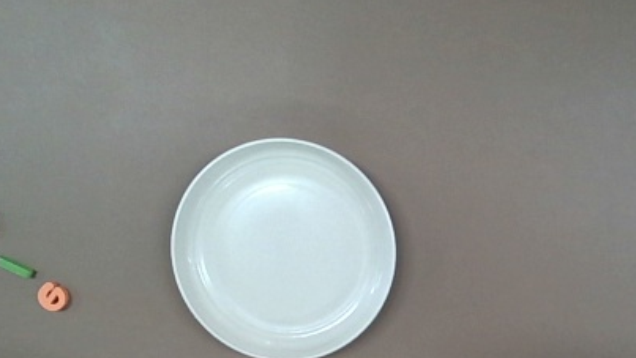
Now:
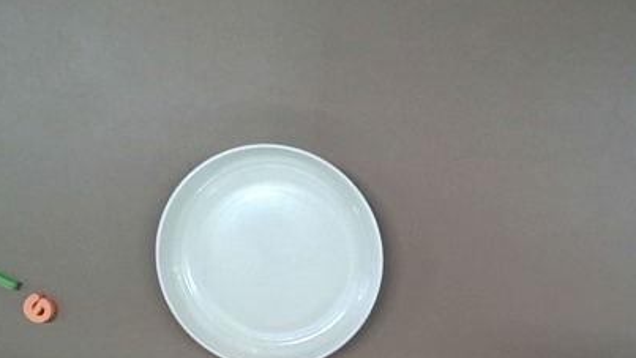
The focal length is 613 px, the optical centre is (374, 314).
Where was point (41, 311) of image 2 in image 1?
[56, 299]
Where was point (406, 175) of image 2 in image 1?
[420, 172]
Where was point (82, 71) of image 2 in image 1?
[102, 63]
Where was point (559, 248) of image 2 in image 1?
[569, 247]
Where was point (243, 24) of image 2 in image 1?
[263, 19]
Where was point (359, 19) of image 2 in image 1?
[376, 17]
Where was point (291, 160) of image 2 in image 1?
[307, 154]
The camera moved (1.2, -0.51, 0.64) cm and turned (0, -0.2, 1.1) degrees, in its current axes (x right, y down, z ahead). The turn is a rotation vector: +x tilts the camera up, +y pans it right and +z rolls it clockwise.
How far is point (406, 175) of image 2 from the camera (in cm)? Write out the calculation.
Same point in image 1: (420, 172)
Lens distortion: small
Without the rotation = (420, 172) rotated by (0, 0.2, -1.1) degrees = (419, 171)
Shift in x = 419 - 406 = 13 px
Pixels from centre = 419 - 374 = 45 px
Depth = (focal length * move right - pixels from centre * move ahead) / shift = (613 * 1.2 - 45 * 0.64) / 13 = (735.6 - 28.8) / 13 = 706.8 / 13 = 54.4 cm
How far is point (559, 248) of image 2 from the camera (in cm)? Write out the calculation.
Same point in image 1: (569, 247)
Lens distortion: small
Without the rotation = (569, 247) rotated by (0, 0.2, -1.1) degrees = (570, 243)
Shift in x = 570 - 559 = 11 px
Pixels from centre = 570 - 374 = 196 px
Depth = (focal length * move right - pixels from centre * move ahead) / shift = (613 * 1.2 - 196 * 0.64) / 11 = (735.6 - 125.44) / 11 = 610.16 / 11 = 55.5 cm
